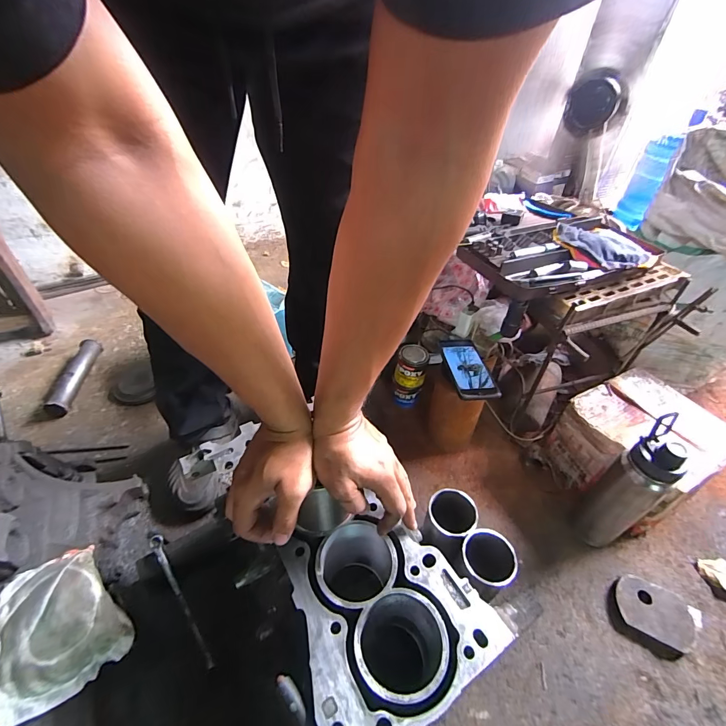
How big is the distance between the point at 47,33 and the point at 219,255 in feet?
0.399

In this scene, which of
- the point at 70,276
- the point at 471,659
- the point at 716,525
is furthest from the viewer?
the point at 70,276

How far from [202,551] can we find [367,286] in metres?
0.580

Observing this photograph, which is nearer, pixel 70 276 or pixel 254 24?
pixel 254 24

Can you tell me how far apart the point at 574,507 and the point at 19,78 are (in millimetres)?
872

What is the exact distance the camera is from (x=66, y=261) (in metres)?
1.195

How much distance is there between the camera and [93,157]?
0.186 m

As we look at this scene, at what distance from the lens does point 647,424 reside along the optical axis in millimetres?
679

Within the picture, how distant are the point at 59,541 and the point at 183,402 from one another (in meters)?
0.260

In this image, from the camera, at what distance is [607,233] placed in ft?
2.576

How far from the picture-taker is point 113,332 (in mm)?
1076

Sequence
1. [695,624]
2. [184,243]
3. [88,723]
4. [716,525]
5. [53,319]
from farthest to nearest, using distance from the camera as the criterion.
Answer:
1. [53,319]
2. [716,525]
3. [695,624]
4. [88,723]
5. [184,243]

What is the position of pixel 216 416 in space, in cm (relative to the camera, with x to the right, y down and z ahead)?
(-28.3, 10.3, 71.9)

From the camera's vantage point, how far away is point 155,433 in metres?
0.833

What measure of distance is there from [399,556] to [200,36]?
1.830 feet

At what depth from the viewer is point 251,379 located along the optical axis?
11.80 inches

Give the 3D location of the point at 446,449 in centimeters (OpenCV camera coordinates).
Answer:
(18.4, 18.9, 81.6)

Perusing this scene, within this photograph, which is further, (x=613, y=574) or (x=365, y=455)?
(x=613, y=574)

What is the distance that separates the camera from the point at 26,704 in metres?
0.383

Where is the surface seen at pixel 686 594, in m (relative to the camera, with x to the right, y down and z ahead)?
(0.540, 0.386, 0.620)

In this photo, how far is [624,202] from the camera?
67.98 inches

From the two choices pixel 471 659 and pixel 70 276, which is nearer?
pixel 471 659

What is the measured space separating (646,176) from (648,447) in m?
1.572
